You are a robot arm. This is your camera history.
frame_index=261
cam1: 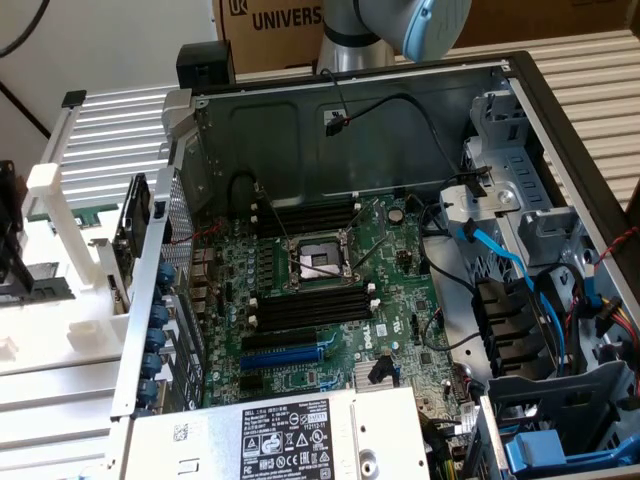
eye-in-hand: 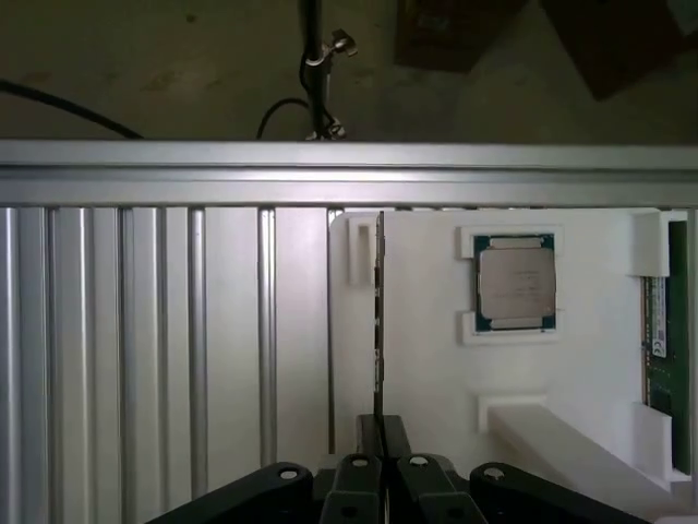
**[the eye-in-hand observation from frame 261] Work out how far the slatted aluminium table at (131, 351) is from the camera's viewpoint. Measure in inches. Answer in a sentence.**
The picture puts the slatted aluminium table at (131, 351) at a depth of 9.6 inches.

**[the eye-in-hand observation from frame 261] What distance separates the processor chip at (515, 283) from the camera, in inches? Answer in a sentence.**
Looking through the camera, the processor chip at (515, 283) is about 9.1 inches away.

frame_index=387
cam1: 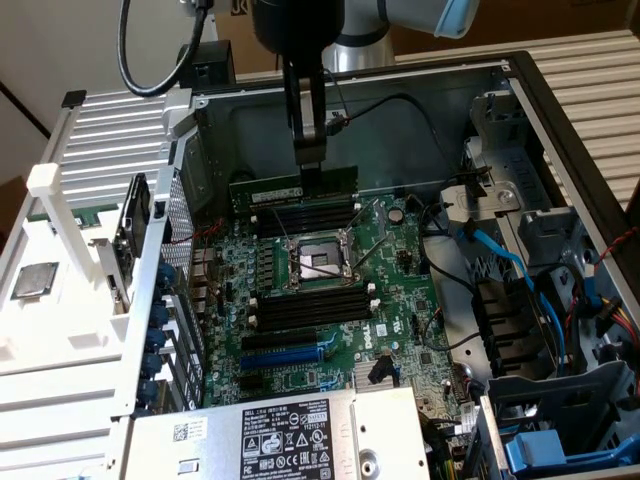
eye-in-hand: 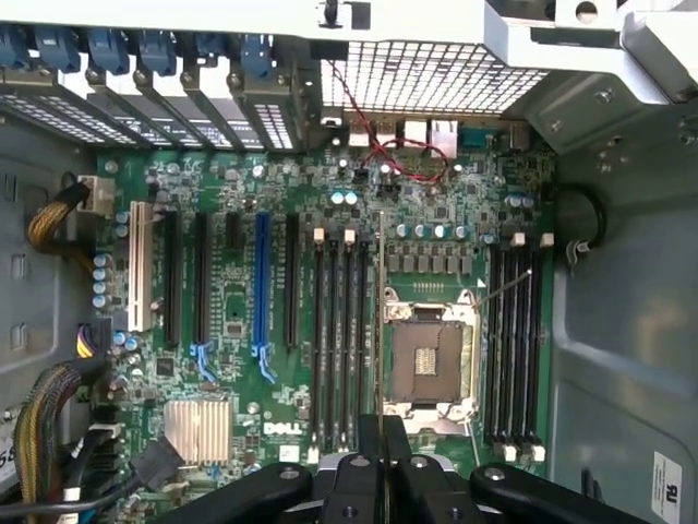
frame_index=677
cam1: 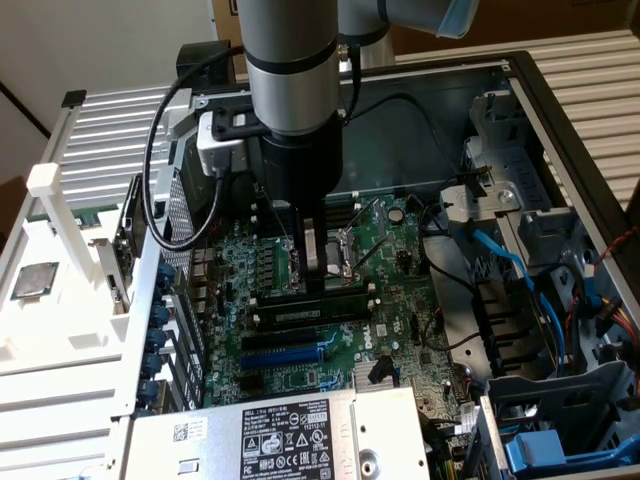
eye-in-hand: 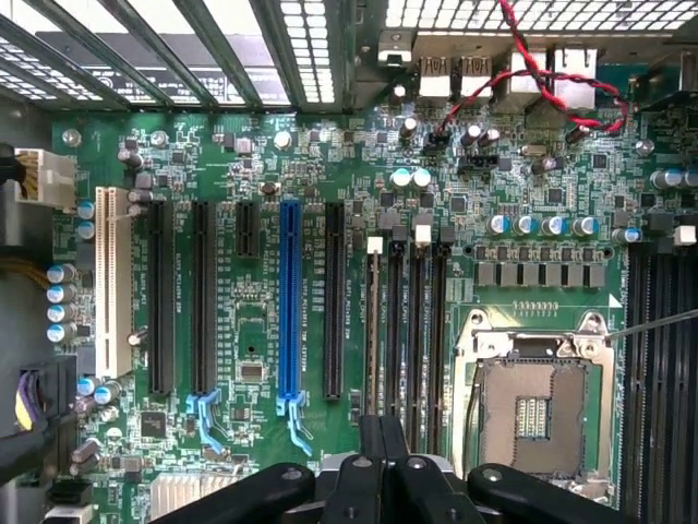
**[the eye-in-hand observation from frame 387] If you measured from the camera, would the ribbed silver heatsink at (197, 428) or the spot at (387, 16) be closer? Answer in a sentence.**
Of the spot at (387, 16) and the ribbed silver heatsink at (197, 428), the one nearer the lens is the spot at (387, 16).

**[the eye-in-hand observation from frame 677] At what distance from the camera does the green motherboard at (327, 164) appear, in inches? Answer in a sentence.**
The range from the camera to the green motherboard at (327, 164) is 8.0 inches.

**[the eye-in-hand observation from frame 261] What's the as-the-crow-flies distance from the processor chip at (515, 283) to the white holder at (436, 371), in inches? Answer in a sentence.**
A straight line from the processor chip at (515, 283) to the white holder at (436, 371) would be 2.6 inches long.

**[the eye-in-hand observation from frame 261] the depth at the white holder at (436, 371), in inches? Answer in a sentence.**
The estimated depth of the white holder at (436, 371) from the camera is 9.6 inches.

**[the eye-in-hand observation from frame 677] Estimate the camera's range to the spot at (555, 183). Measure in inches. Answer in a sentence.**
Judging by eye, the spot at (555, 183) is 8.0 inches from the camera.

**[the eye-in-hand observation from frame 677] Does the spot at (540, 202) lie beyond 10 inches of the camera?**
no

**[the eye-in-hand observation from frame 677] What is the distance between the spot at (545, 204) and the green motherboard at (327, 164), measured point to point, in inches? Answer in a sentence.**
A string stretched from the spot at (545, 204) to the green motherboard at (327, 164) would measure 4.2 inches.

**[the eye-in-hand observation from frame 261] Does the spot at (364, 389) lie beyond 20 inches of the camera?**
no

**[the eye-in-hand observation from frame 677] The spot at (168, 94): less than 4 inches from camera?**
no

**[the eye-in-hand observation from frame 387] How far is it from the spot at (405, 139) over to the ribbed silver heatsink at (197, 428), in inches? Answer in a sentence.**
The distance separating the spot at (405, 139) and the ribbed silver heatsink at (197, 428) is roughly 9.4 inches.

